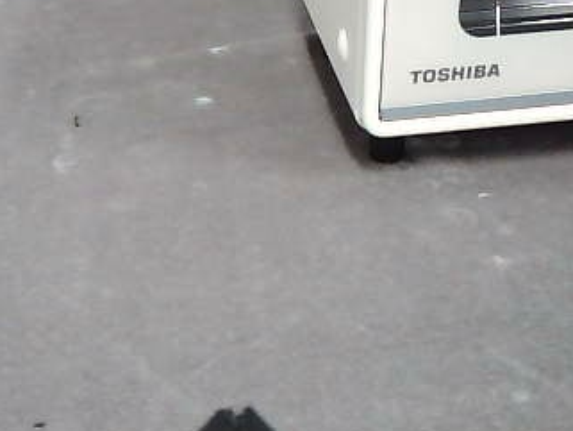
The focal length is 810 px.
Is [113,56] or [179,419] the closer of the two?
[179,419]

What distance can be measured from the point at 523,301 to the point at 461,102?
0.362ft

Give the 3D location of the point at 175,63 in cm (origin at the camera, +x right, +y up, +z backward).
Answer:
(-7.4, 10.1, -54.7)

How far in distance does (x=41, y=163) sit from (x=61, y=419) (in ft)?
0.638

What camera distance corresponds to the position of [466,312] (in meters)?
0.323

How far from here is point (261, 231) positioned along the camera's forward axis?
376 millimetres

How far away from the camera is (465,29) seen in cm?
37.6

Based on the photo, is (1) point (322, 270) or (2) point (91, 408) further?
(1) point (322, 270)

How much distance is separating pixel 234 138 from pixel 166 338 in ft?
0.556

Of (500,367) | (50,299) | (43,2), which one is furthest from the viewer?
(43,2)

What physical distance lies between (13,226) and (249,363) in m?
0.152

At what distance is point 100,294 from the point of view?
0.336 metres

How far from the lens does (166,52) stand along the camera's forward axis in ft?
1.847

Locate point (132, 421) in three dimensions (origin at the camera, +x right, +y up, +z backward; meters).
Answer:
(-0.053, -0.071, -0.275)

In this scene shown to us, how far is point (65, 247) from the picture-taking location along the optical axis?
1.203 ft

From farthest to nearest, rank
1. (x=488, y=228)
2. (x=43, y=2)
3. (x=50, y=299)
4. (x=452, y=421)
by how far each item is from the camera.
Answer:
1. (x=43, y=2)
2. (x=488, y=228)
3. (x=50, y=299)
4. (x=452, y=421)

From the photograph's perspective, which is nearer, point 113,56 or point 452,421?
point 452,421

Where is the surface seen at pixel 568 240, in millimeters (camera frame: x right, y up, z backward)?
(123, -11, -363)

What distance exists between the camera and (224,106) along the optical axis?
491mm

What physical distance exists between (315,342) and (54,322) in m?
0.106

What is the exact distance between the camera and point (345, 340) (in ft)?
1.016

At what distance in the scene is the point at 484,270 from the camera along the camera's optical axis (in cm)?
34.6

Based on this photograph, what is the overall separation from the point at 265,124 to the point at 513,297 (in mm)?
192
